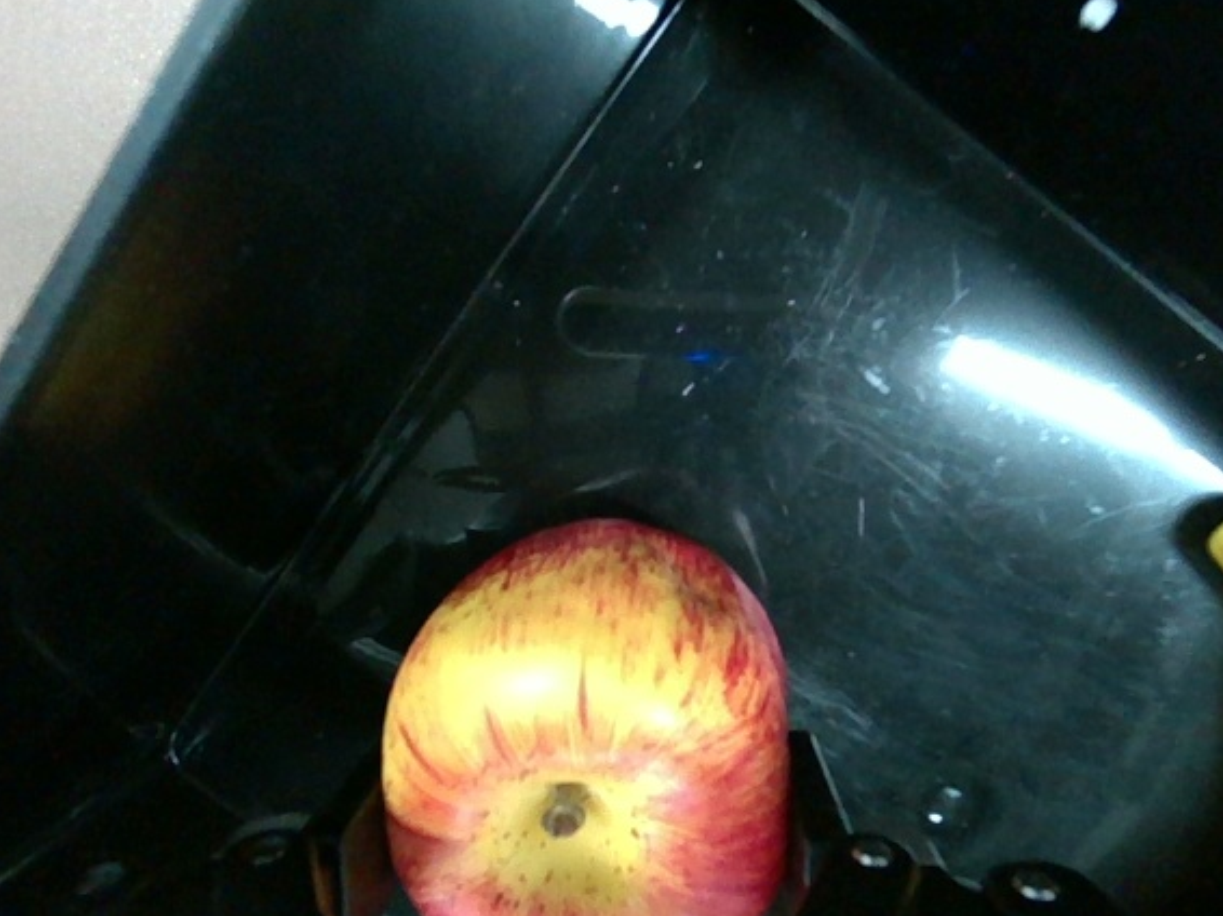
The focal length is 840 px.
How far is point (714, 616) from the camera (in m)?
0.13
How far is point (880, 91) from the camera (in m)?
0.16
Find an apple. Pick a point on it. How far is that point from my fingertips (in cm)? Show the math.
Where the fingertips would meet: at (593, 796), depth ≈ 16.4 cm
Apple: at (584, 750), depth ≈ 11.5 cm
Forward = object depth - fingertip depth = 11.5 - 16.4 = -4.9 cm
Right of the fingertips ≈ 0.2 cm
Down from the fingertips ≈ -2.5 cm
Straight-line distance = √(forward² + right² + down²) = √((-4.9)² + 0.2² + (-2.5)²) = 5.5 cm
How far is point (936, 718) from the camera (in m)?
0.18
